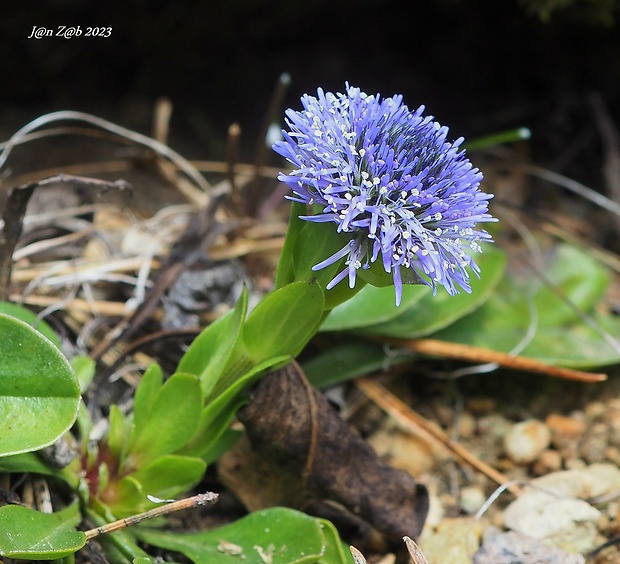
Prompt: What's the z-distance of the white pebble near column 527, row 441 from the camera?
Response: 10.9 cm or so.

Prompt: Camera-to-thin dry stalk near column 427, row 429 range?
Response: That's 10.9 cm.

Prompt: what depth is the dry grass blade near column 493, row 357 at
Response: Roughly 11.0 cm from the viewpoint.

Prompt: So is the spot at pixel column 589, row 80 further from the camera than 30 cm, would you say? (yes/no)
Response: no

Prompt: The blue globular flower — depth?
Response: Around 8.1 cm.

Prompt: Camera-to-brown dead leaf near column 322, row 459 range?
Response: 9.6 cm, roughly.

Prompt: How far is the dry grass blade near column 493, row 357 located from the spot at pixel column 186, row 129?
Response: Just about 5.8 cm.

